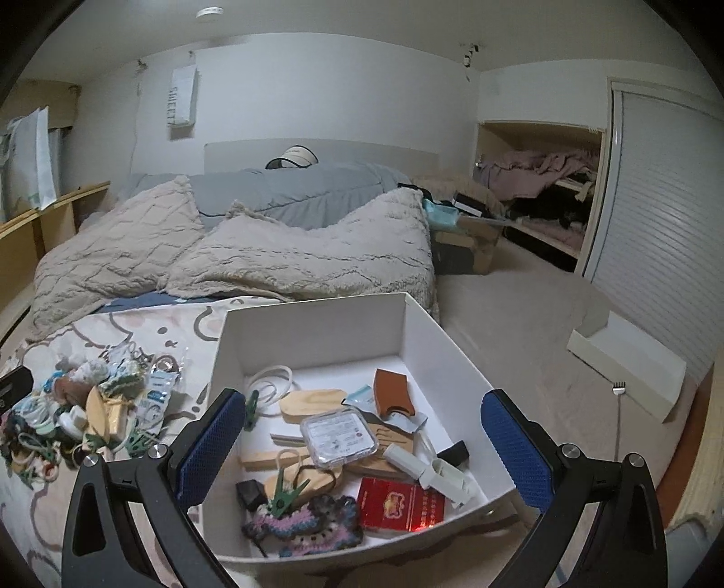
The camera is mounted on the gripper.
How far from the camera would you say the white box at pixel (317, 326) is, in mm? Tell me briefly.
The white box at pixel (317, 326) sits about 392mm away.
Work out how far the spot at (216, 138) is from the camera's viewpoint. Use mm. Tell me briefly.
That's 943mm.
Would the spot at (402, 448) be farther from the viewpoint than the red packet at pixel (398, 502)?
yes
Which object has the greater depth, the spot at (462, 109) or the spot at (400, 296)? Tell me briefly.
The spot at (462, 109).
